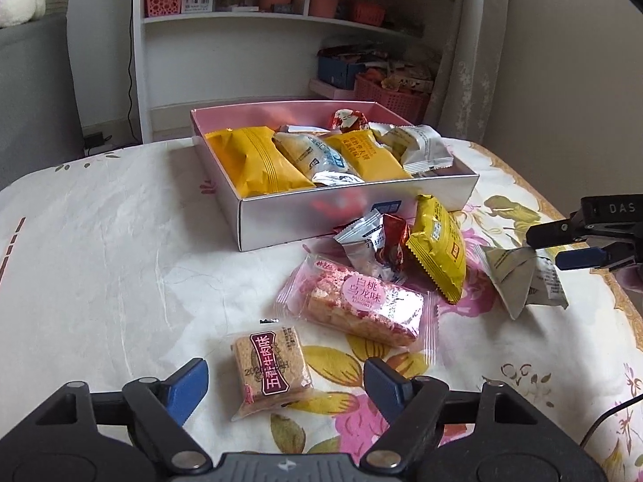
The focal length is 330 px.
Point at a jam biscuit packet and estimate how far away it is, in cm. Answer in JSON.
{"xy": [274, 374], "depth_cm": 15.7}
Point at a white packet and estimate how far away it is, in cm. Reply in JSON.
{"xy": [523, 274], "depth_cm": 20.2}
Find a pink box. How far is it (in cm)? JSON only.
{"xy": [292, 216], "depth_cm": 23.0}
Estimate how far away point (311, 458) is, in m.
0.062
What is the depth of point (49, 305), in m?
0.191
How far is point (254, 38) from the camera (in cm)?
90.9
